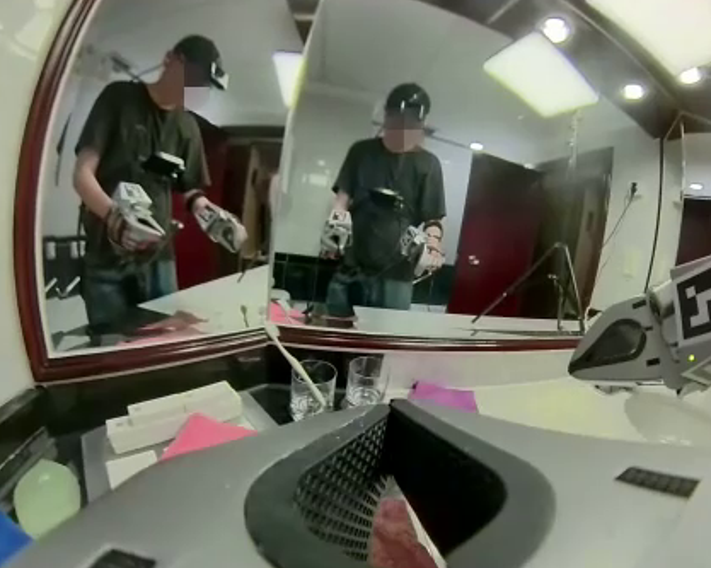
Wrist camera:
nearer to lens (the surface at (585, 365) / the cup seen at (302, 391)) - the surface at (585, 365)
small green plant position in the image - no small green plant in this image
